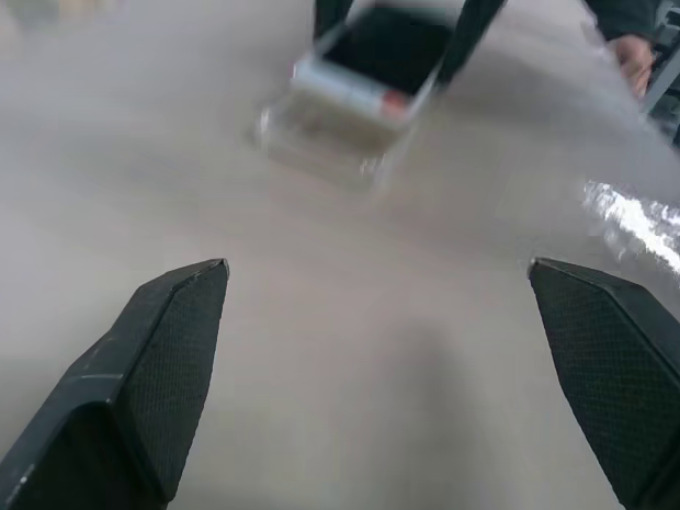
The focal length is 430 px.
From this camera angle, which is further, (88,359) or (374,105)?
(374,105)

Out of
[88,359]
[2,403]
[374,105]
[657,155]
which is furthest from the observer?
[657,155]

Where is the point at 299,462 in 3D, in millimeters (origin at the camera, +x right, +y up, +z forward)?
(-9, -45, 92)

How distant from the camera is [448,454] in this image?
10.0 cm

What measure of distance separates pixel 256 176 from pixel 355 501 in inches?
4.56

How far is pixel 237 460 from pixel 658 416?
73 millimetres

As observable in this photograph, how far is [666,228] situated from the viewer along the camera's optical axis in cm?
18.2

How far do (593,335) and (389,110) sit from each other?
127 mm

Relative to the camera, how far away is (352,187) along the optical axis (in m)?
0.169

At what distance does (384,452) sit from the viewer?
99mm

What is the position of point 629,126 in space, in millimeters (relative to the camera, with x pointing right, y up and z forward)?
(170, 76, 251)

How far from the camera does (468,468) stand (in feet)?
0.319

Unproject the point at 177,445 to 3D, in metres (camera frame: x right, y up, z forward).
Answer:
(-0.026, -0.031, 0.069)

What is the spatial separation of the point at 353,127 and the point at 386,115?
0.081ft

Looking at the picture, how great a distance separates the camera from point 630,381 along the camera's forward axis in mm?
66

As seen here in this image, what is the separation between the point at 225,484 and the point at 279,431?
1.6 centimetres

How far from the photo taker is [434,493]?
0.306ft

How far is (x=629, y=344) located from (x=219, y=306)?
0.076 meters

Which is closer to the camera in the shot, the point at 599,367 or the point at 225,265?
the point at 599,367

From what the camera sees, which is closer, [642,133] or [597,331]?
[597,331]

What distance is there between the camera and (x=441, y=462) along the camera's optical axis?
98 mm

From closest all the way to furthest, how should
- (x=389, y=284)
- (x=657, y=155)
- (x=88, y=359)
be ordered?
(x=88, y=359)
(x=389, y=284)
(x=657, y=155)

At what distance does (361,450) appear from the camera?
3.86 inches
